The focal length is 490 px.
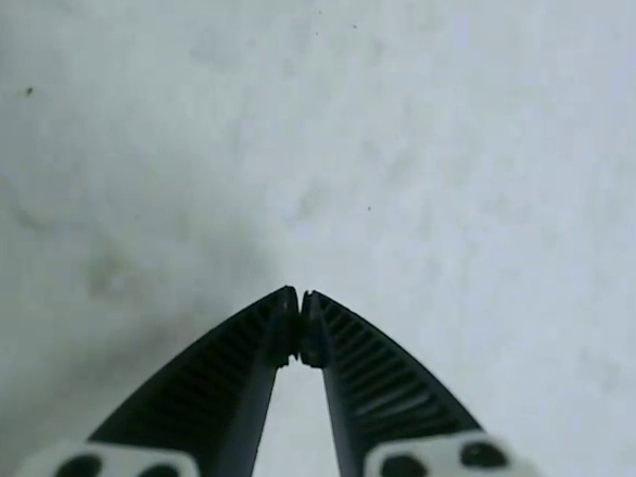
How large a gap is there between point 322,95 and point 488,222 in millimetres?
76

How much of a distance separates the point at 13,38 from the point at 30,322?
0.244 feet

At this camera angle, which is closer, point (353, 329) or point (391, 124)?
point (353, 329)

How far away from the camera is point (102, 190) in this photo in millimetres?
134

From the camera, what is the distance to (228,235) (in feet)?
0.48

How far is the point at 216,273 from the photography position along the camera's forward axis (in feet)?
0.47

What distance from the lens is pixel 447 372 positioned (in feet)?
0.55

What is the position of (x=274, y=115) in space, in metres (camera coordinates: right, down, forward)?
(-0.014, -0.038, 0.153)

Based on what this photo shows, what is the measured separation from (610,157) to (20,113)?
215mm

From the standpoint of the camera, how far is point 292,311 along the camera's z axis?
0.419 ft

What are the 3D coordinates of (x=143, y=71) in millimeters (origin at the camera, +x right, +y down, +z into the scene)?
(-49, -47, 140)

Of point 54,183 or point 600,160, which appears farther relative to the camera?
point 600,160

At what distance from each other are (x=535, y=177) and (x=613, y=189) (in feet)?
0.14

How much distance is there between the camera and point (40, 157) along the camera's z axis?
0.13 meters

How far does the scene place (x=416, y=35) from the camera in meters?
0.17

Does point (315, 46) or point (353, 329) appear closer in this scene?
point (353, 329)

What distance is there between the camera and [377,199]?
16.4 cm

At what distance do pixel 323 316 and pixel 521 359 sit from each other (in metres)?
0.10

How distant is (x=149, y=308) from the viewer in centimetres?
13.6

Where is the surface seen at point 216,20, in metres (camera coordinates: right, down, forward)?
(-0.031, -0.066, 0.149)

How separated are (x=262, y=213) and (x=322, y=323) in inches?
1.83
